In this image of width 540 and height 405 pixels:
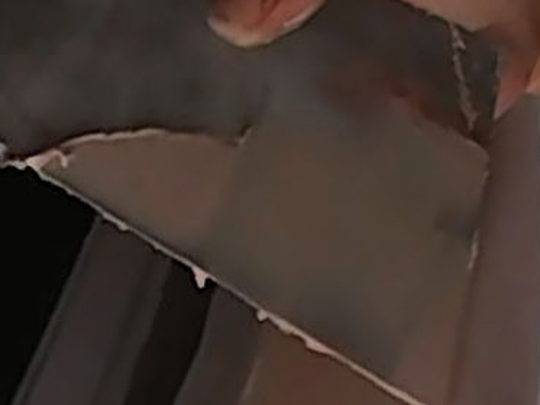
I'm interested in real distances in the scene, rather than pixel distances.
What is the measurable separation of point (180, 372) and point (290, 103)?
0.428 ft

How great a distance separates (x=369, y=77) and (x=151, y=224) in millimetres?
70

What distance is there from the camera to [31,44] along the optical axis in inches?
9.37

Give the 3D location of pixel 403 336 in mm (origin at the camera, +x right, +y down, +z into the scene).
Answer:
(30, 30, 254)

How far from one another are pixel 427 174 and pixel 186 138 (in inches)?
2.44

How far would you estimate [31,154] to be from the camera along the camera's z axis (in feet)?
0.756

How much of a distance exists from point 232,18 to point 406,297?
0.076m

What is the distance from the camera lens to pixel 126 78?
24.6cm

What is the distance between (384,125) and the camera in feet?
0.888

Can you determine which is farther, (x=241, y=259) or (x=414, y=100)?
(x=414, y=100)

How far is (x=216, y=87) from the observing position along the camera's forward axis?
25.5cm

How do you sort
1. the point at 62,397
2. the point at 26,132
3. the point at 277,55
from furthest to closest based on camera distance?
the point at 62,397 > the point at 277,55 > the point at 26,132

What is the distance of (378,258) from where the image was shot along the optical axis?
0.259 m

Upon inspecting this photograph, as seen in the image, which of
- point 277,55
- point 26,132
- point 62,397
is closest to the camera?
point 26,132

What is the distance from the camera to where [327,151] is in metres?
0.263

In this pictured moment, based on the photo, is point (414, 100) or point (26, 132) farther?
point (414, 100)

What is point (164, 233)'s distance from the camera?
0.781ft

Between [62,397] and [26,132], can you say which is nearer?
[26,132]

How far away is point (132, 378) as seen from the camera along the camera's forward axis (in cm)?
35.1

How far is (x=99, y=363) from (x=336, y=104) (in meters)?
0.124

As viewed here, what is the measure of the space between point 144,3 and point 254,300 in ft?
0.236

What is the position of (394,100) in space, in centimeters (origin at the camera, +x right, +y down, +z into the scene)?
(3.1, -2.5, 27.4)

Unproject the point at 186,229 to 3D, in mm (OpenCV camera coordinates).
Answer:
(-18, 6, 241)
